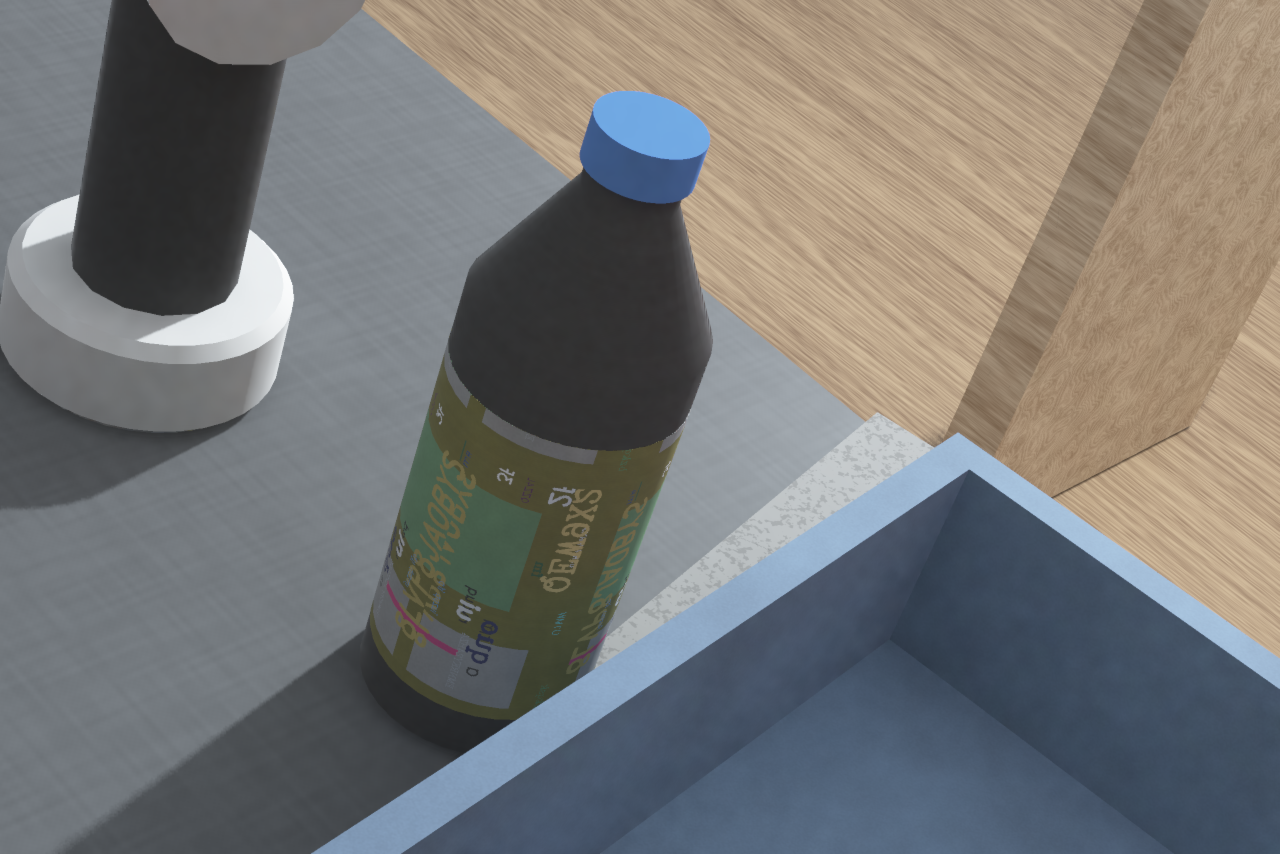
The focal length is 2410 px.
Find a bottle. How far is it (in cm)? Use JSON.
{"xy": [546, 437], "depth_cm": 61.0}
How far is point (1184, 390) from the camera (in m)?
2.242
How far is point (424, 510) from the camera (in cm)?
64.6
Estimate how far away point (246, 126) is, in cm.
71.1
